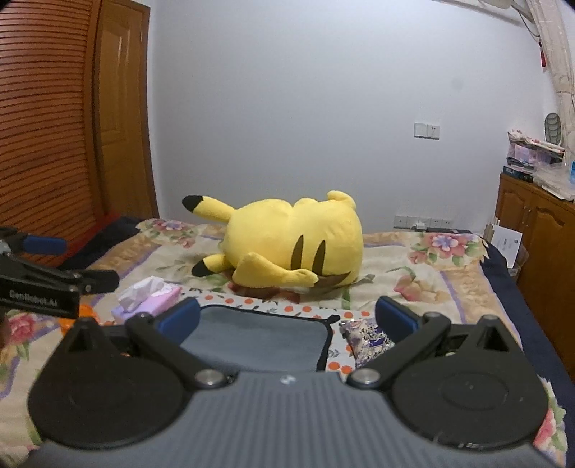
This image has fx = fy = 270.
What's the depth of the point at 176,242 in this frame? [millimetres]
~984 mm

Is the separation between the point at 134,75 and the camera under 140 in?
yes

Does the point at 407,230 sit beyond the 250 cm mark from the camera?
no

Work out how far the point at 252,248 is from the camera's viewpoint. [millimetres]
~691 mm

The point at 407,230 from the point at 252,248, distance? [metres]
~1.385 m

